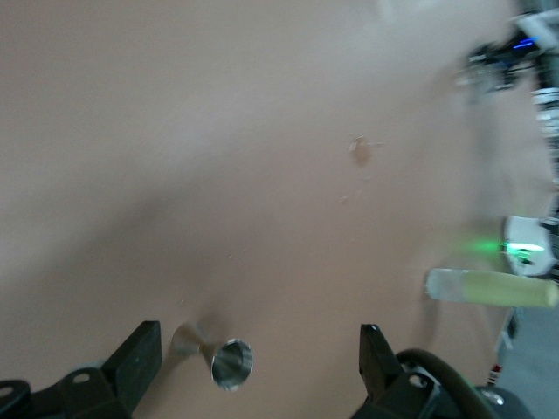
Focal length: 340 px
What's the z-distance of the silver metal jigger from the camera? 35.4cm
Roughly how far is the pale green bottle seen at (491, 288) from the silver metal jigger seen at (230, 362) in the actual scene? 57.2cm
